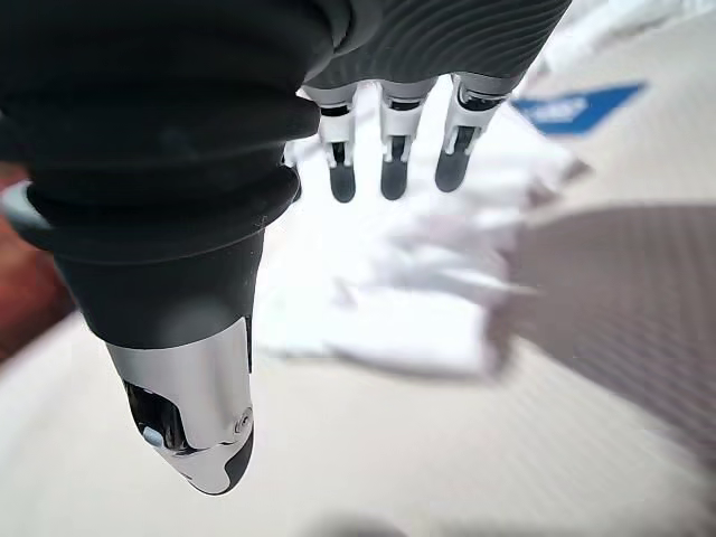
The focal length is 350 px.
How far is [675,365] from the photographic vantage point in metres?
0.09

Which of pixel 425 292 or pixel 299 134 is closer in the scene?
pixel 299 134

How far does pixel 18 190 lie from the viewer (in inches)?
1.87

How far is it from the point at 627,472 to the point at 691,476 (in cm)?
1.1

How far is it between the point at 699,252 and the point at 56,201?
15.8cm

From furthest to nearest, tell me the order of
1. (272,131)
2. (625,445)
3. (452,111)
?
(452,111) > (625,445) > (272,131)

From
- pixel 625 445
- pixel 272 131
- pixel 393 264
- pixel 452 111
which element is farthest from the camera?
pixel 393 264

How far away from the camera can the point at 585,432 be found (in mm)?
85

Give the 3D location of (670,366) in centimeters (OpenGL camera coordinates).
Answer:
(8.0, -2.1, -8.7)

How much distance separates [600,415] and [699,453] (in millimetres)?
19

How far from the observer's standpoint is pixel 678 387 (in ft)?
0.27

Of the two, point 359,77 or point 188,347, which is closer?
point 188,347

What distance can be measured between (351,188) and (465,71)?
0.07 metres

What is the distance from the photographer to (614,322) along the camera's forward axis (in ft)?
0.34

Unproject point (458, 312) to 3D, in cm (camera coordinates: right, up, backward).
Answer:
(4.3, -1.1, -13.4)

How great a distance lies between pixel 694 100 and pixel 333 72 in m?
0.19

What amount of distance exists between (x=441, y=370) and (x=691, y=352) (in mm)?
63

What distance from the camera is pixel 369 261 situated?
0.20m

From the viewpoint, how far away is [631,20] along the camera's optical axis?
0.908 feet

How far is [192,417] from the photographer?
7.1 cm

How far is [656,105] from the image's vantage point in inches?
7.07

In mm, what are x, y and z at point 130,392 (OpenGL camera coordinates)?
(-41, -21, -68)
